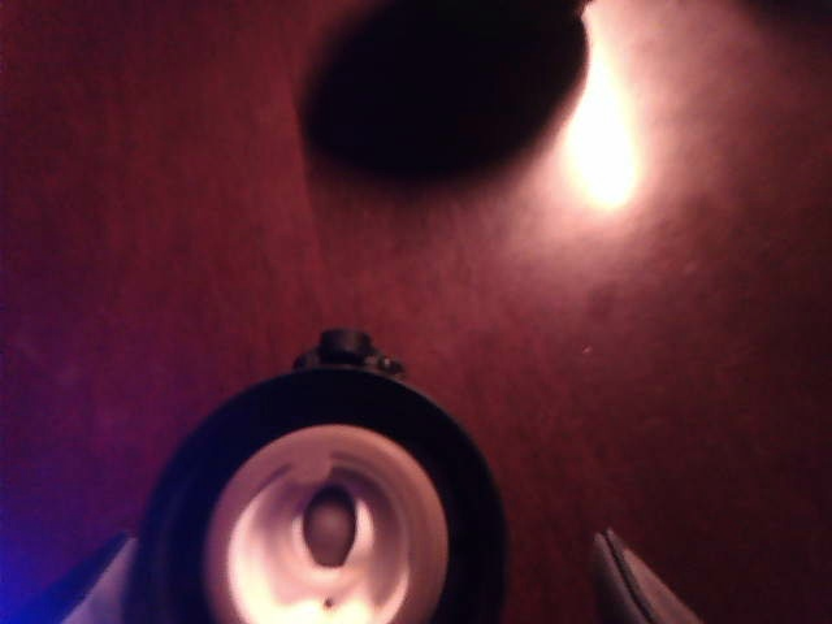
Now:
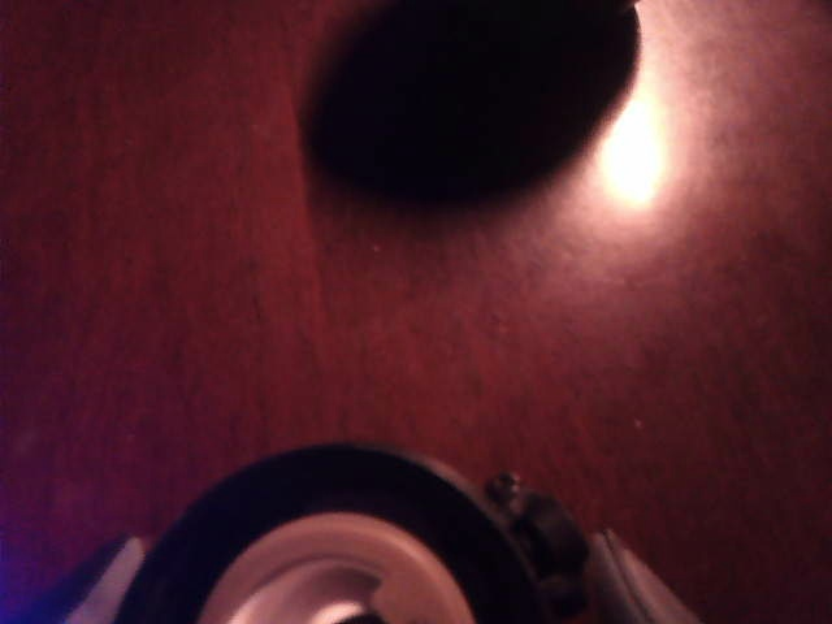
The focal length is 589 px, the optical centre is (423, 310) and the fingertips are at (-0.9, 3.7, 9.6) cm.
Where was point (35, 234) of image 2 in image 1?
[72, 209]
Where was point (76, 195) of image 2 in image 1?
[106, 176]
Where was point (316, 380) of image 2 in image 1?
[317, 321]
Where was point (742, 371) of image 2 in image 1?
[674, 307]
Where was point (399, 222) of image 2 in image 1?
[386, 193]
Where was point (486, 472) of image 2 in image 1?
[461, 391]
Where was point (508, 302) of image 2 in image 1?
[479, 256]
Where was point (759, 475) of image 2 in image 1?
[688, 389]
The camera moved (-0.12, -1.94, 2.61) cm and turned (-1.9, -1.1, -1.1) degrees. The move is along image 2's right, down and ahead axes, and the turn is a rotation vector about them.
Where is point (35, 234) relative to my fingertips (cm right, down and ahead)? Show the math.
Match in image 1: (72, 209)
Lens distortion: small
Corrected for the turn = (72, 209) rotated by (1.9, 1.1, 1.1) degrees = (87, 183)
Parallax in x = 87 - 35 = 52 px
Pixels from centre = 87 - 423 = -336 px
Depth = (focal length · move right - pixels from centre · move ahead) / parallax = (589 · (-0.12) - (-336) · 2.61) / 52 = (-70.68 - (-876.96)) / 52 = 806.28 / 52 = 15.5 cm
Right of the camera = (x - centre x) · depth / focal length = (35 - 423) · 15.5 / 589 = -10.2 cm
Down from the camera = (y - centre y) · depth / focal length = (234 - 310) · 15.5 / 589 = -2.0 cm
Offset = (right, down, depth) - fingertips = (-10.2, -2.0, 15.5) - (-0.9, 3.7, 9.6) = (-9.3, -5.7, 5.9) cm
Between the fingers? no
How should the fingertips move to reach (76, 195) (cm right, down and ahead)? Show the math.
Match in image 1: (106, 176)
Lens distortion: small
Corrected for the turn = (106, 176) rotated by (1.9, 1.1, 1.1) degrees = (121, 151)
Parallax in x = 121 - 76 = 45 px
Pixels from centre = 121 - 423 = -302 px
Depth = (focal length · move right - pixels from centre · move ahead) / parallax = (589 · (-0.12) - (-302) · 2.61) / 45 = (-70.68 - (-788.22)) / 45 = 717.54 / 45 = 15.9 cm
Right of the camera = (x - centre x) · depth / focal length = (76 - 423) · 15.9 / 589 = -9.4 cm
Down from the camera = (y - centre y) · depth / focal length = (195 - 310) · 15.9 / 589 = -3.1 cm
Offset = (right, down, depth) - fingertips = (-9.4, -3.1, 15.9) - (-0.9, 3.7, 9.6) = (-8.5, -6.8, 6.3) cm
Between the fingers? no
